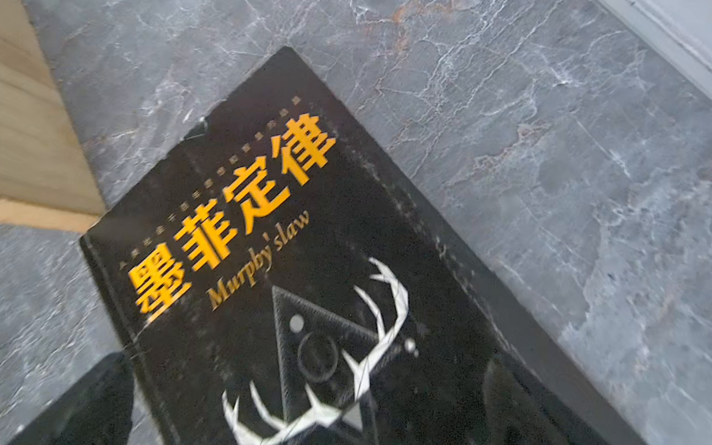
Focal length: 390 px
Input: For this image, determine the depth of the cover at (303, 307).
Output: 169 millimeters
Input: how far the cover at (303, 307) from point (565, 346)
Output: 104 millimeters
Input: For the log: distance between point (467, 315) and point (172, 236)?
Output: 135 millimeters
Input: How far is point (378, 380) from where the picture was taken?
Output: 161 millimeters
